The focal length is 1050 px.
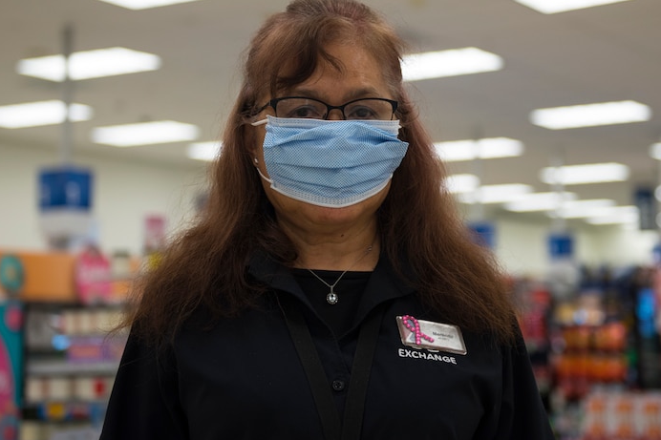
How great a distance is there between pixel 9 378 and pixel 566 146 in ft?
36.3

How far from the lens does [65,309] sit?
26.8 feet

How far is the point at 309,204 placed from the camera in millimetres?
1725

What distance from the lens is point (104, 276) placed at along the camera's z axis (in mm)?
8569

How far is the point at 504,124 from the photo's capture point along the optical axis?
15.0m

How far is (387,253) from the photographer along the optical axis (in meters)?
1.82

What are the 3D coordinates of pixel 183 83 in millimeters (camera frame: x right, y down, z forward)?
(-1731, -1613, 12427)

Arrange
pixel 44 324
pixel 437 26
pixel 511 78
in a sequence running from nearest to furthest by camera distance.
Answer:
pixel 44 324, pixel 437 26, pixel 511 78

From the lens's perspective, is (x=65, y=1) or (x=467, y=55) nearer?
(x=65, y=1)

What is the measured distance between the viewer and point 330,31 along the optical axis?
5.75 ft

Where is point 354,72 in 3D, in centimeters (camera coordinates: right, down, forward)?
(4, -24, 173)

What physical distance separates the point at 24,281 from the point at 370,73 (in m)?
7.13

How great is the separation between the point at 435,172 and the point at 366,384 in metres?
0.51

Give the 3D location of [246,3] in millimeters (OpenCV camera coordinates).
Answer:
(-717, -1860, 9021)

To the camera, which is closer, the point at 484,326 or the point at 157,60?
the point at 484,326

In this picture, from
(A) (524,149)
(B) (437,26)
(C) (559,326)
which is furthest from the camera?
(A) (524,149)

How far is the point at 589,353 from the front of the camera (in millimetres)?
14070

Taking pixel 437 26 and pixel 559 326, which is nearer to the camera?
pixel 437 26

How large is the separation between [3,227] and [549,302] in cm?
870

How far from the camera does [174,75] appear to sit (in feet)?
39.3

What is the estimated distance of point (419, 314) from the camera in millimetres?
1765

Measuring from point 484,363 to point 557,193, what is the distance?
1624 cm

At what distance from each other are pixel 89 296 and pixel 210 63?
3841mm
